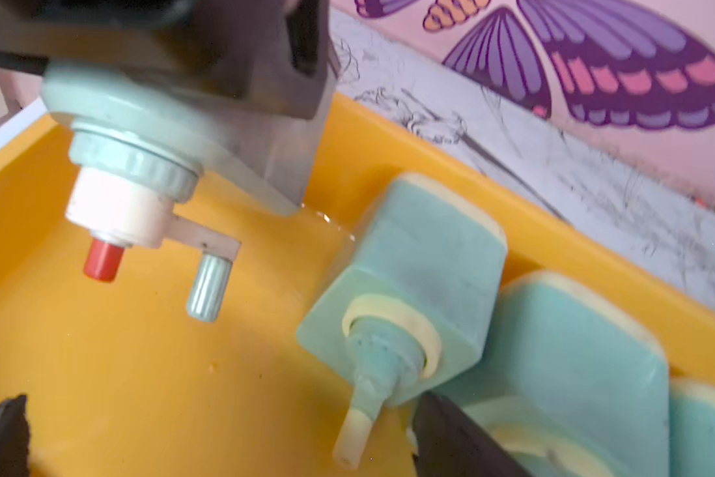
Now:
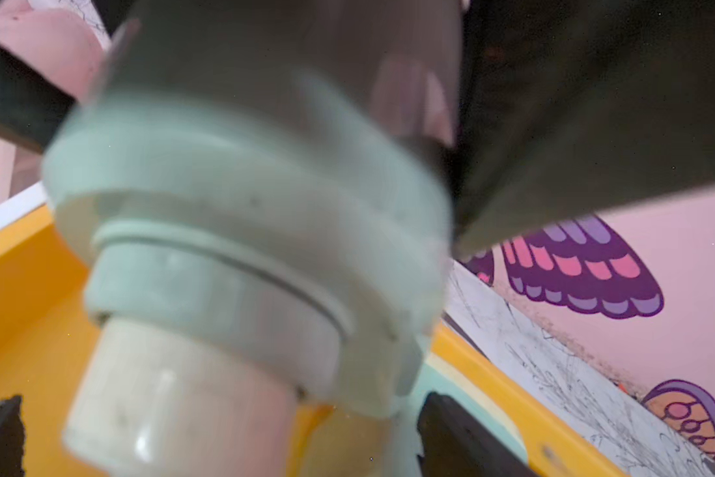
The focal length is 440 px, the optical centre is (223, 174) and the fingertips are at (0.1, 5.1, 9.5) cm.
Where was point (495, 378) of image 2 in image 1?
[492, 191]
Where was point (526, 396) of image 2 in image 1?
[528, 205]
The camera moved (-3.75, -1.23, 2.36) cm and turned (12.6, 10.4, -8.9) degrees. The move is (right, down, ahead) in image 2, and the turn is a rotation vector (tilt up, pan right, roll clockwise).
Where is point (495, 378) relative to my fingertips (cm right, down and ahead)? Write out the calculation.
In image 1: (492, 191)
Lens distortion: small
Corrected for the turn = (492, 191) rotated by (-12.6, -10.4, 8.9) degrees = (388, 319)
Disparity in x = 388 − 495 = -107 px
Pixels from centre = 388 − 223 = 165 px
Depth = (focal length × move right − pixels from centre × move ahead) ÷ disparity = (440 × (-3.75) − 165 × 2.36) ÷ (-107) = (-1650 − 389.4) ÷ (-107) = -2039.4 ÷ (-107) = 19.1 cm
Right of the camera ≈ 11.8 cm
Down from the camera ≈ 8.3 cm
From the fingertips = (right, down, depth) − fingertips = (11.8, 8.3, 19.1) − (0.1, 5.1, 9.5) = (11.7, 3.2, 9.6) cm
Is that point where the fingertips would close? no
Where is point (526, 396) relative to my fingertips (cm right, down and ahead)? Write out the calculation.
In image 1: (528, 205)
Lens distortion: small
Corrected for the turn = (528, 205) rotated by (-12.6, -10.4, 8.9) degrees = (419, 336)
Disparity in x = 419 − 526 = -107 px
Pixels from centre = 419 − 223 = 196 px
Depth = (focal length × move right − pixels from centre × move ahead) ÷ disparity = (440 × (-3.75) − 196 × 2.36) ÷ (-107) = (-1650 − 462.56) ÷ (-107) = -2112.56 ÷ (-107) = 19.7 cm
Right of the camera ≈ 13.6 cm
Down from the camera ≈ 9.3 cm
From the fingertips = (right, down, depth) − fingertips = (13.6, 9.3, 19.7) − (0.1, 5.1, 9.5) = (13.5, 4.2, 10.2) cm
Is that point where the fingertips would close? no
